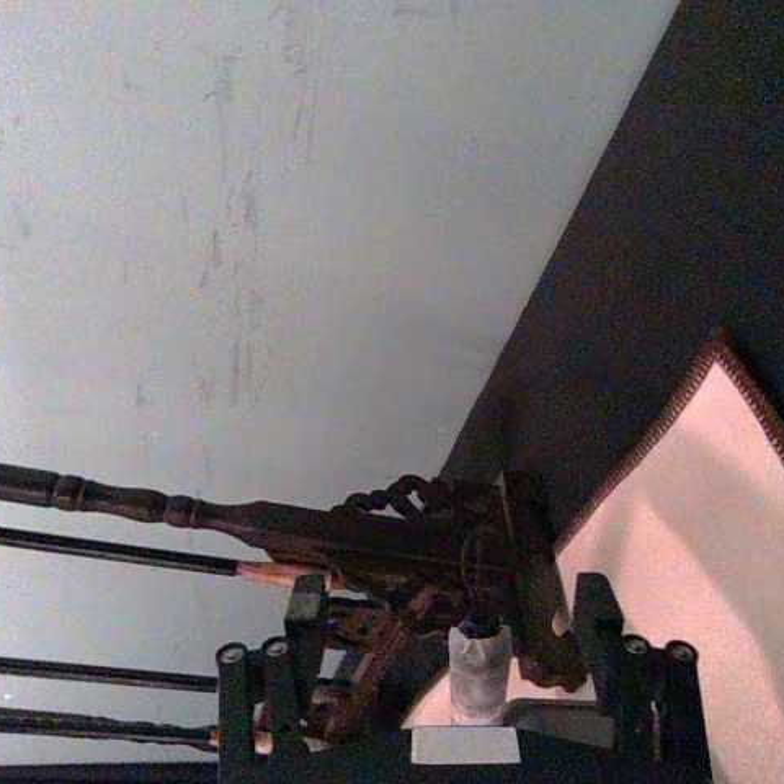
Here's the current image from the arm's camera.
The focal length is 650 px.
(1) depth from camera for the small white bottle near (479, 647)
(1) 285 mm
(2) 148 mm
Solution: 2
